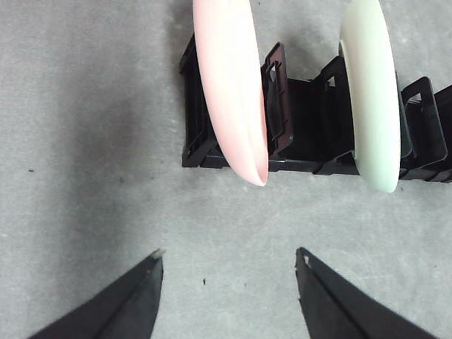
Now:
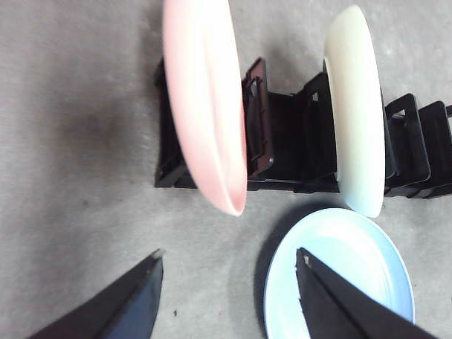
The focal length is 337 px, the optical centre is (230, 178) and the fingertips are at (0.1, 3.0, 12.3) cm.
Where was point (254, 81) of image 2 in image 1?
[273, 65]
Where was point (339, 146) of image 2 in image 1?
[356, 122]
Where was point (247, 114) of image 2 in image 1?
[267, 98]
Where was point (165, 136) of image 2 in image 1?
[190, 119]
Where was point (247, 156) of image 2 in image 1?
[267, 138]
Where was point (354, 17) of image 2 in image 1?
[368, 1]
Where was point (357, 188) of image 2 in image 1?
[374, 164]
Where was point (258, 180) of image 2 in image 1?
[278, 160]
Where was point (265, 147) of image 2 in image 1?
[286, 125]
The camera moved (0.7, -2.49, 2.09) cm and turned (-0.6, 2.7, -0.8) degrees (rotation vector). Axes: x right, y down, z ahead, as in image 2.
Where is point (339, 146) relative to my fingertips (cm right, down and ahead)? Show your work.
Same point in image 1: (356, 122)
Lens distortion: small
Corrected for the turn = (356, 122) rotated by (0.6, -2.7, 0.8) degrees = (339, 121)
Parallax in y = 121 - 146 = -25 px
Pixels from centre = 121 - 178 = -57 px
Depth = (focal length * move down - pixels from centre * move ahead) / parallax = (337 * (-2.49) - (-57) * 2.09) / (-25) = (-839.13 - (-119.13)) / (-25) = -720 / (-25) = 28.8 cm
Right of the camera = (x - centre x) * depth / focal length = (339 - 230) * 28.8 / 337 = 9.3 cm
Down from the camera = (y - centre y) * depth / focal length = (146 - 178) * 28.8 / 337 = -2.7 cm
From the fingertips = (right, down, depth) - fingertips = (9.3, -2.7, 28.8) - (0.1, 3.0, 12.3) = (9.2, -5.7, 16.5) cm
Between the fingers? no
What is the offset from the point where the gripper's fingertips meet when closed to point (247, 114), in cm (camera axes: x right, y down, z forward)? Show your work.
Same point in image 1: (267, 98)
Lens distortion: small
Corrected for the turn = (267, 98) rotated by (0.6, -2.7, 0.8) degrees = (252, 95)
Parallax in y = 95 - 114 = -19 px
Pixels from centre = 95 - 178 = -83 px
Depth = (focal length * move down - pixels from centre * move ahead) / parallax = (337 * (-2.49) - (-83) * 2.09) / (-19) = (-839.13 - (-173.47)) / (-19) = -665.66 / (-19) = 35.0 cm
Right of the camera = (x - centre x) * depth / focal length = (247 - 230) * 35.0 / 337 = 1.8 cm
Down from the camera = (y - centre y) * depth / focal length = (114 - 178) * 35.0 / 337 = -6.6 cm
From the fingertips = (right, down, depth) - fingertips = (1.8, -6.6, 35.0) - (0.1, 3.0, 12.3) = (1.7, -9.6, 22.7) cm
Between the fingers? no
